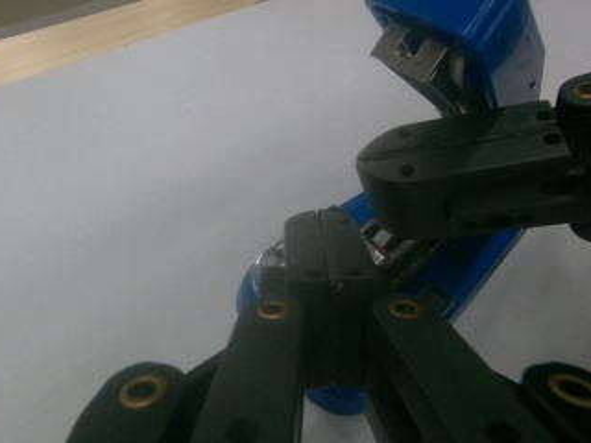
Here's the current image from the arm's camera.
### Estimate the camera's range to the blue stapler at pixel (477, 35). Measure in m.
It's about 0.081 m away.

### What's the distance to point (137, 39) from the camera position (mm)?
Approximately 287 mm.

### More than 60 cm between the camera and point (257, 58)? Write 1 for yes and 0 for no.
0

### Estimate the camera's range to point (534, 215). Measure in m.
About 0.083 m.

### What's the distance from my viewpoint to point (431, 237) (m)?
0.094 m from the camera.

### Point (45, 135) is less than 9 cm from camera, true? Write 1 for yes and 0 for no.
0

